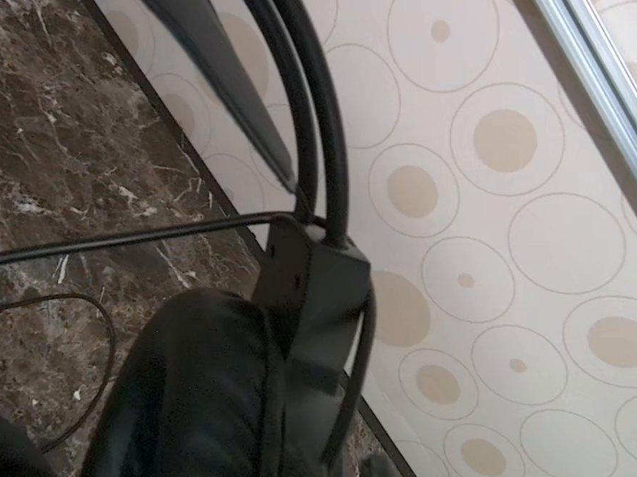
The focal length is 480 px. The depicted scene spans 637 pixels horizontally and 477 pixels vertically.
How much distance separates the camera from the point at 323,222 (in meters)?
0.13

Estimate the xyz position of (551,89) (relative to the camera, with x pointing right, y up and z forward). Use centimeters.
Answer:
(20.2, 12.2, 39.9)

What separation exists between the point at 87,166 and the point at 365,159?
0.28 m

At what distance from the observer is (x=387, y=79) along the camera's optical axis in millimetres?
470

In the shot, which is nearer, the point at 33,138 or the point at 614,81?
the point at 614,81

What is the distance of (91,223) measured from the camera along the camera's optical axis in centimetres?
48.2

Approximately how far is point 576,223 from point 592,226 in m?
0.01

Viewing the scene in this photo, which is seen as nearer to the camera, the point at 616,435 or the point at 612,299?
the point at 612,299

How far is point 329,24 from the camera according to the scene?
47.2 centimetres

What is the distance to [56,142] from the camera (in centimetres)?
48.5

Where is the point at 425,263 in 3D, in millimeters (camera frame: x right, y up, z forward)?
(124, -25, 545)

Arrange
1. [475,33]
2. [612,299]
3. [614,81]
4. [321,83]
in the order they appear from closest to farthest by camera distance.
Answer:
[321,83], [614,81], [475,33], [612,299]

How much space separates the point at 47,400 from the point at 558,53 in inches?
19.50

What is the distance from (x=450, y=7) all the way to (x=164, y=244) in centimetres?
36.1

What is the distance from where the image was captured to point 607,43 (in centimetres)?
34.1

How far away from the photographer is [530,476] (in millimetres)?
604

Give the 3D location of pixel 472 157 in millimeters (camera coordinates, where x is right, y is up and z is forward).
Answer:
(153, 76, 462)

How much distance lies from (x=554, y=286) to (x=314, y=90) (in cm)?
44.2

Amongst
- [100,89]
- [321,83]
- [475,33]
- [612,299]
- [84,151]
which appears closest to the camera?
[321,83]

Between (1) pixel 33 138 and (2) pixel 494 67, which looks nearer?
(2) pixel 494 67

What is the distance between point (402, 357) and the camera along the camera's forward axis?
0.62 metres

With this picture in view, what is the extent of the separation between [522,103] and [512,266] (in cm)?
16.1

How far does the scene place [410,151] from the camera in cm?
49.3
